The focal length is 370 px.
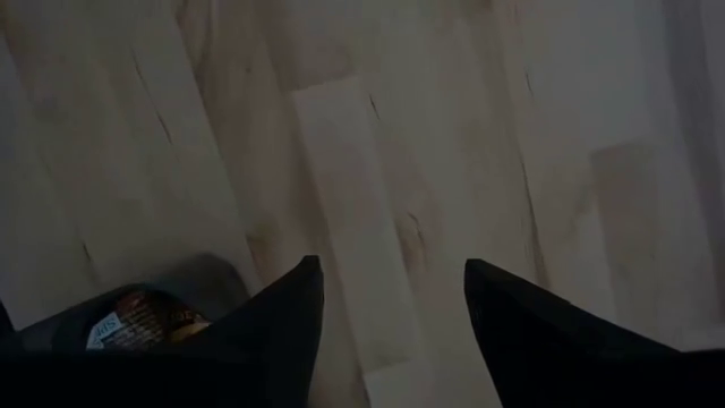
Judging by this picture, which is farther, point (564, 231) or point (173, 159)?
point (564, 231)

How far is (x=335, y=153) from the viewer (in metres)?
0.227

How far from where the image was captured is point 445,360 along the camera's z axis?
9.90 inches

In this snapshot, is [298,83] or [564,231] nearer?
[298,83]

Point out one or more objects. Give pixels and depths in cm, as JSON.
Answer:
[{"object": "packet", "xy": [135, 323], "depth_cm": 18.9}]

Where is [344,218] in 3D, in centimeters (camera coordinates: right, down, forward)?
(-1.3, 0.8, 23.3)

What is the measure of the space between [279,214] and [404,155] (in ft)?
0.285

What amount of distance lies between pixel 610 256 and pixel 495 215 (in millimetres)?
90

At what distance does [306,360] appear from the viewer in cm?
8.4

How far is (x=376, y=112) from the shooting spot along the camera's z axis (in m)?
0.227

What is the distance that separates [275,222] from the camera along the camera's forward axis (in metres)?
0.229

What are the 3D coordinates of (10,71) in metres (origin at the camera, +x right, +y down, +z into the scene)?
(-0.200, -0.075, 0.205)

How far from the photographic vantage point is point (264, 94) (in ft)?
0.720

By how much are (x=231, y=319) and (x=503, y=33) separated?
233 millimetres

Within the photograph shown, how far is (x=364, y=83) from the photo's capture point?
0.735 ft

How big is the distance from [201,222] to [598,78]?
269mm

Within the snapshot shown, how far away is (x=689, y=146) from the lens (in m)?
0.249
